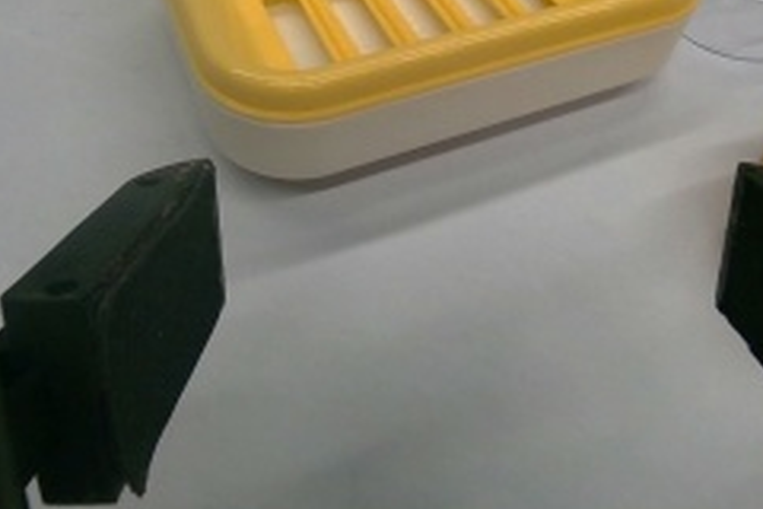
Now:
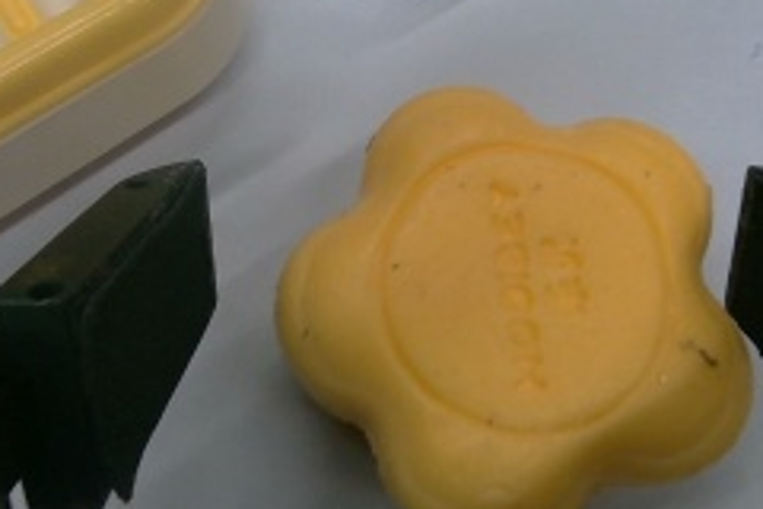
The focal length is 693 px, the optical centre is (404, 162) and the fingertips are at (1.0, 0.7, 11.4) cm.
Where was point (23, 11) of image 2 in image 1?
[513, 9]
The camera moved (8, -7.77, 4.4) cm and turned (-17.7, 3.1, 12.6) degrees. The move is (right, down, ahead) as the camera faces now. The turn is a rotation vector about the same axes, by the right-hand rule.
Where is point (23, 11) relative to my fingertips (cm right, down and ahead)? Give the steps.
Match in image 1: (513, 9)
Lens distortion: small
Without the rotation = (513, 9) rotated by (17.7, -3.1, -12.6) degrees = (421, -257)
Parallax in x = 421 - 23 = 398 px
Pixels from centre = 421 - 404 = 17 px
Depth = (focal length × move right - pixels from centre × move ahead) / parallax = (693 × 8 - 17 × 4.4) / 398 = (5544 - 74.8) / 398 = 5469.2 / 398 = 13.7 cm
Right of the camera = (x - centre x) × depth / focal length = (23 - 404) × 13.7 / 693 = -7.5 cm
Down from the camera = (y - centre y) × depth / focal length = (11 - 162) × 13.7 / 693 = -3.0 cm
From the fingertips = (right, down, depth) - fingertips = (-7.5, -3.0, 13.7) - (1.0, 0.7, 11.4) = (-8.5, -3.7, 2.3) cm
Would closing now pinch that exact spot? no
